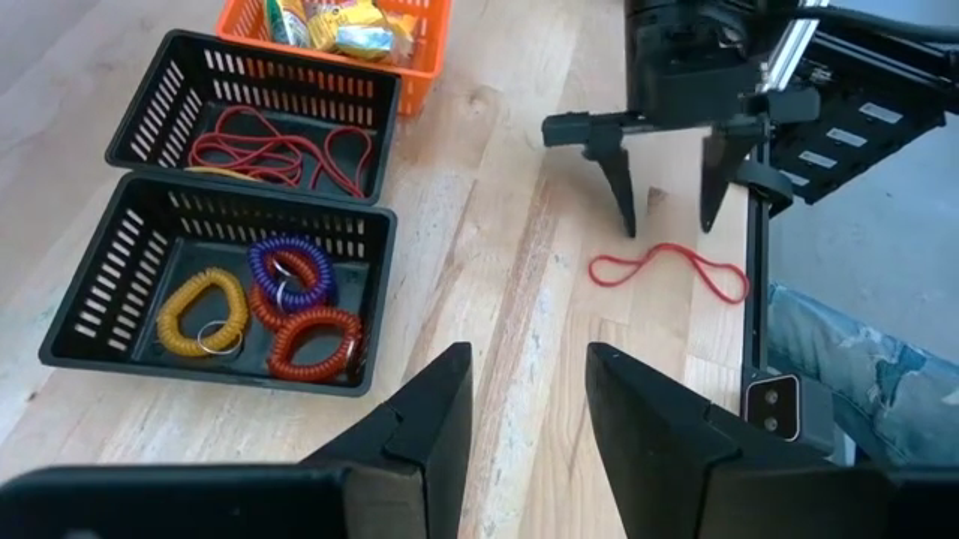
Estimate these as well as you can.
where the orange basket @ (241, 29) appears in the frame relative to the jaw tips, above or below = above
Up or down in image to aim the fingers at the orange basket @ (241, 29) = up
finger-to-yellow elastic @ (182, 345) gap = 25.3 cm
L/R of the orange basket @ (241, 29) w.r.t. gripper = left
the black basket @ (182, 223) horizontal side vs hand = left
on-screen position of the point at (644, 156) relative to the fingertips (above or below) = above
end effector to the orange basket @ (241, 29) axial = 28.5 cm
